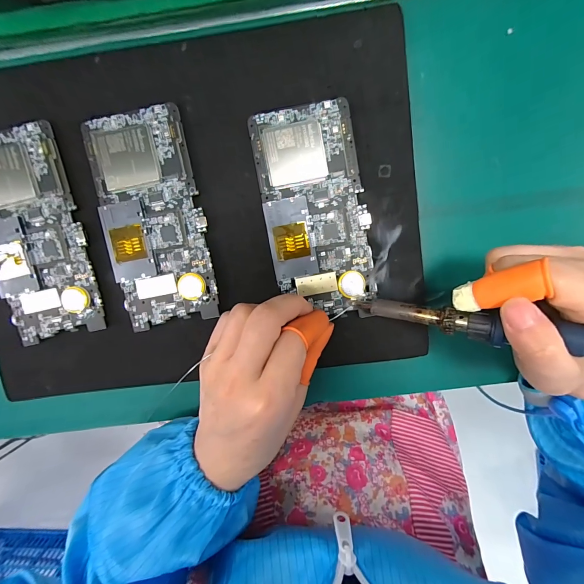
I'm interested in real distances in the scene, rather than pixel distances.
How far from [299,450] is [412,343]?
0.500 feet

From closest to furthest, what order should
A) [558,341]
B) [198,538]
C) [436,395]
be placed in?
[558,341] → [198,538] → [436,395]

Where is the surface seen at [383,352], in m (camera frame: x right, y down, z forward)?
(0.073, 0.049, 0.241)

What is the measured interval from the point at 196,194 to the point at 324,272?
109 millimetres

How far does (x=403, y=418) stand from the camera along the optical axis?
0.337 meters

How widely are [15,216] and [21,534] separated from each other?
1.526m

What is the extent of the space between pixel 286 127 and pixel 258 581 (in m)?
0.294

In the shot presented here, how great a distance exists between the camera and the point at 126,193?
21.8 cm

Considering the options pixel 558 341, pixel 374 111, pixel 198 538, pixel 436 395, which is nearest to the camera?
pixel 558 341

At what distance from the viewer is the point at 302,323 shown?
0.186 meters

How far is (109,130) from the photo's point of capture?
213 millimetres

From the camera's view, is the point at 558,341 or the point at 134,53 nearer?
the point at 558,341

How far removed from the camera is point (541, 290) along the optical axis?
144 mm

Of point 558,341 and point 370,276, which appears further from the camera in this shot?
point 370,276

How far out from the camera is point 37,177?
0.216m

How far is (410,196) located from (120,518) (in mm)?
293

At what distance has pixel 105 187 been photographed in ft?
0.710

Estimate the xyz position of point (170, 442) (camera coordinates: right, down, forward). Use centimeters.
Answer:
(-8.4, 10.4, 20.8)

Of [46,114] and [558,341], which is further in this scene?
[46,114]

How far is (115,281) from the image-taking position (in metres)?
0.224

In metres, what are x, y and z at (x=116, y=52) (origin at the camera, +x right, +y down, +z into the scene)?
(-0.121, -0.165, 0.207)

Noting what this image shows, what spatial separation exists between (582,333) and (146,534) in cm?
26.9

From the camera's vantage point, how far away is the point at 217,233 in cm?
22.6
